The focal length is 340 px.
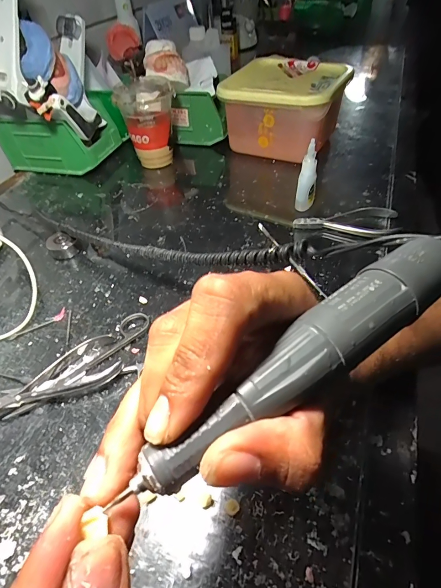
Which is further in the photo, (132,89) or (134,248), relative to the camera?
(132,89)

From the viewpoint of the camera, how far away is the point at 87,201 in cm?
50.7

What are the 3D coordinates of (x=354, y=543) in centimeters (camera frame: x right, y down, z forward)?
(8.1, 15.2, 20.6)

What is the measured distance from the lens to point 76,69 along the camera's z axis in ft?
1.77

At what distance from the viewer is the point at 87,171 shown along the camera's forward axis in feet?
1.82

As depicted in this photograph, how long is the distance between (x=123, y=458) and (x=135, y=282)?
0.28 m

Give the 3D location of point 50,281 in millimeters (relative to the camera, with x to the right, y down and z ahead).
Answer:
(-196, -14, 391)

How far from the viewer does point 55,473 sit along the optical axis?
0.24 m

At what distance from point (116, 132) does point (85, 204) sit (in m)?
0.18

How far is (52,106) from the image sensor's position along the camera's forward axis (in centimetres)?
44.9

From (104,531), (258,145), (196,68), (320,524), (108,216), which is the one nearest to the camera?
(104,531)

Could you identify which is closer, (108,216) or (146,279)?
(146,279)

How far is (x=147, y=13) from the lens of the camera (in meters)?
0.82

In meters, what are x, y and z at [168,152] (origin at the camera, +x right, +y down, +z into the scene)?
(-0.085, -0.232, 0.555)

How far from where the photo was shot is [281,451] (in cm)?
10.0

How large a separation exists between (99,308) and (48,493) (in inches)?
6.78

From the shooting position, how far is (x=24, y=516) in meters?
0.23

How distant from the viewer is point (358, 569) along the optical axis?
19.8cm

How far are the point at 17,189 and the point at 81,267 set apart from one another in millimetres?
259

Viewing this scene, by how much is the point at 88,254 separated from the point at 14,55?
0.924 ft

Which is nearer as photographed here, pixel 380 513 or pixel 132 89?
pixel 380 513

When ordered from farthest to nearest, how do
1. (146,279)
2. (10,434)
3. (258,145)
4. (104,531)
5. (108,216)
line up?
(258,145) → (108,216) → (146,279) → (10,434) → (104,531)

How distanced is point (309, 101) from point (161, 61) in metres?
0.29
